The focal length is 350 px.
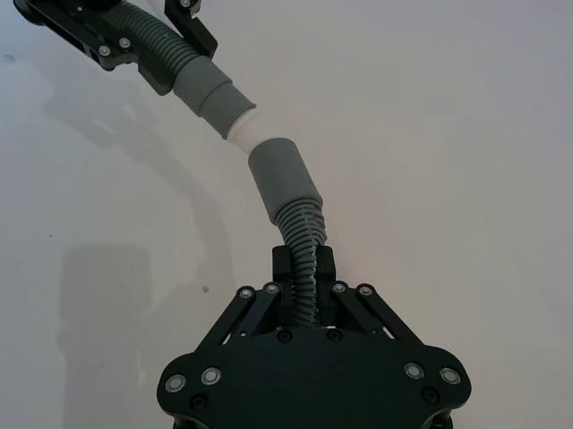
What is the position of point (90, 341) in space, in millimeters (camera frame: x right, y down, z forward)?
(-111, 72, 196)

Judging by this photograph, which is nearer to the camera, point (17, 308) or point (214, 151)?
point (17, 308)

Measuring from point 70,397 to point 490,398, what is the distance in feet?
1.096

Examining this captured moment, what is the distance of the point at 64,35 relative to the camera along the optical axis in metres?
0.152

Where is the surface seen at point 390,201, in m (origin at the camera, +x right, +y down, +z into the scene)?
(0.108, -0.014, 0.370)

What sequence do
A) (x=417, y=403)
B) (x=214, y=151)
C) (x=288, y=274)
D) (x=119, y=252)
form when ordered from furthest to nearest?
(x=214, y=151), (x=119, y=252), (x=288, y=274), (x=417, y=403)

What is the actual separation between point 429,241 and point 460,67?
220mm

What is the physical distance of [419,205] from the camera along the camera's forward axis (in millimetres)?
367

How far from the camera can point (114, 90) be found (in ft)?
1.013

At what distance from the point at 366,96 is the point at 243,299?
0.338m

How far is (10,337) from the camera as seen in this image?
0.177 metres

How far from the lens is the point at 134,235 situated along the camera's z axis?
0.812 feet

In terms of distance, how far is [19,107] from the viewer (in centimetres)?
24.7

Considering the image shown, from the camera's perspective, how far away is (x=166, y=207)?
27.7 cm

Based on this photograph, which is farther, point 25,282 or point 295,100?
point 295,100

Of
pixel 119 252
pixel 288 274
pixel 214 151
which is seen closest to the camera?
pixel 288 274

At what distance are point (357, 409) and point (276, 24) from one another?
460 millimetres

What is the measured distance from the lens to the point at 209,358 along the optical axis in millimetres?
103

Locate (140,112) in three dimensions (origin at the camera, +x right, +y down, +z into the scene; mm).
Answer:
(-133, -92, 314)

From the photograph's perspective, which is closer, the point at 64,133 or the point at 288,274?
the point at 288,274

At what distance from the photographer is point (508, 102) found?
39.8 cm

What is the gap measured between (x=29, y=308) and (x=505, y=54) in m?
0.520

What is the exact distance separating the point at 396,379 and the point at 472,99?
393 millimetres
